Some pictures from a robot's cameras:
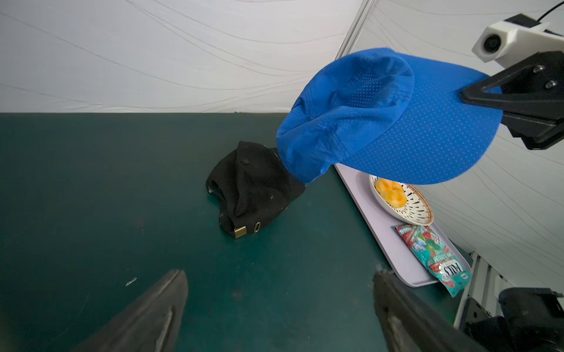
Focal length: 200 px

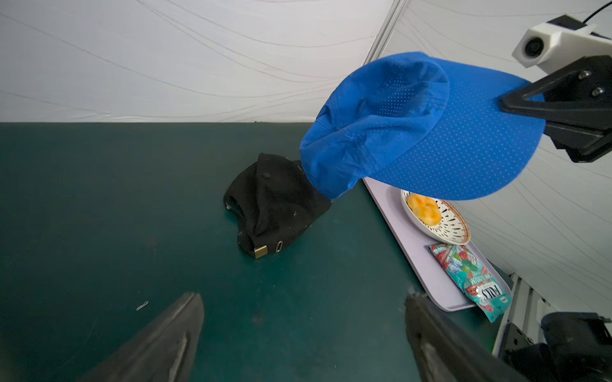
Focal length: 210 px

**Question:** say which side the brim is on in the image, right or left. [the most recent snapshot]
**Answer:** Right.

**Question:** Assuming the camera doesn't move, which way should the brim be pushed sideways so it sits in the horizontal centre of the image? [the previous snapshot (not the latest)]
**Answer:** Left.

